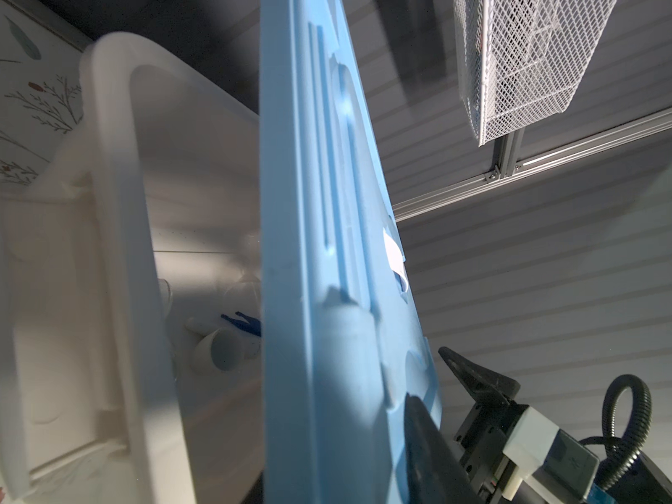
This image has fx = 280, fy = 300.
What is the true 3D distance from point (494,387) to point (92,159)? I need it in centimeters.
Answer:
33.2 centimetres.
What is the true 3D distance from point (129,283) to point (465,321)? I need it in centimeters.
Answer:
74.3 centimetres.
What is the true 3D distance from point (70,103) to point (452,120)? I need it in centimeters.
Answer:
53.2 centimetres.
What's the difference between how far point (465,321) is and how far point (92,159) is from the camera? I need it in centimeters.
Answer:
59.1 centimetres.
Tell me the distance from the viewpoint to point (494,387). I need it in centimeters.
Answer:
26.8 centimetres.
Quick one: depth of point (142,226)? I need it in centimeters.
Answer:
11.9 centimetres.
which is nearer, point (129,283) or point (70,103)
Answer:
Point (129,283).
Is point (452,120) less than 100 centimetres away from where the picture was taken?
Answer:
Yes.
